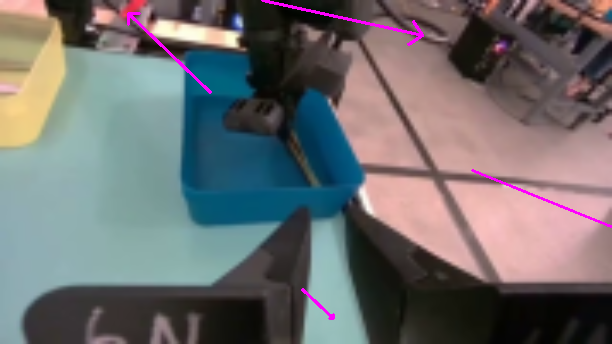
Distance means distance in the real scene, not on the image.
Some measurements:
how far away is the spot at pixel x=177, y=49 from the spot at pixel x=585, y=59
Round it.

3.0 m

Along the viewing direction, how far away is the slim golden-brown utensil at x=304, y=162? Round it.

0.4 m

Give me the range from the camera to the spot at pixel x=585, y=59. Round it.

2.3 m

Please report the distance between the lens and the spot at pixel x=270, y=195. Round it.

0.3 m

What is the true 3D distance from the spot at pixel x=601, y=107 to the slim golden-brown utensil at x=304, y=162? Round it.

3.7 m

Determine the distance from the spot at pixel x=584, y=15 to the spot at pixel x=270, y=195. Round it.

3.3 m

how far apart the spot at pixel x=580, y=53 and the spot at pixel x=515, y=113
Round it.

0.6 m

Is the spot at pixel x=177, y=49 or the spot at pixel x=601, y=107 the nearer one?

the spot at pixel x=177, y=49

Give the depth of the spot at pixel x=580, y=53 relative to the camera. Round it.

2.3 m

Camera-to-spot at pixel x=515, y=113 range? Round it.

2.8 m

